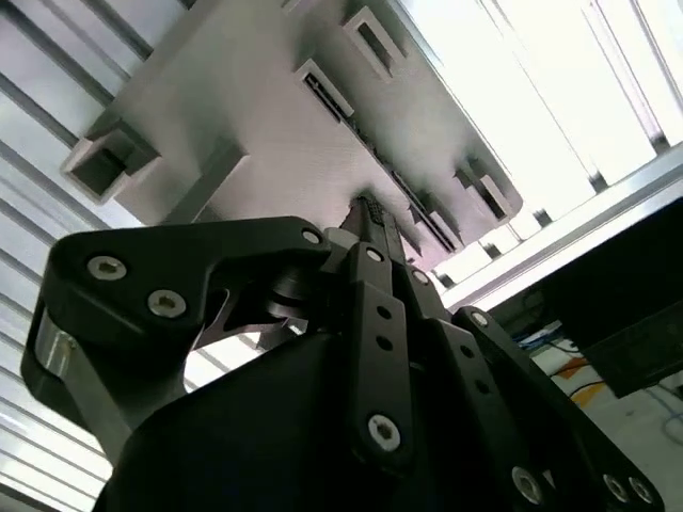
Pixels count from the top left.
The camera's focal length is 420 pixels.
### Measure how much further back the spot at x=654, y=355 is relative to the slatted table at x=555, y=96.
Approximately 0.673m.

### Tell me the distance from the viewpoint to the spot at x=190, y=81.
Approximately 0.242m.

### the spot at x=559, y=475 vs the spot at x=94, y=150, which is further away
The spot at x=94, y=150.

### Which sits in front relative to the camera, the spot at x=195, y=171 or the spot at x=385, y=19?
The spot at x=385, y=19.

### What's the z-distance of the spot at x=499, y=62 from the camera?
Approximately 0.236m.

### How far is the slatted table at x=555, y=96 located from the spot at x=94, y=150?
Approximately 0.268m.

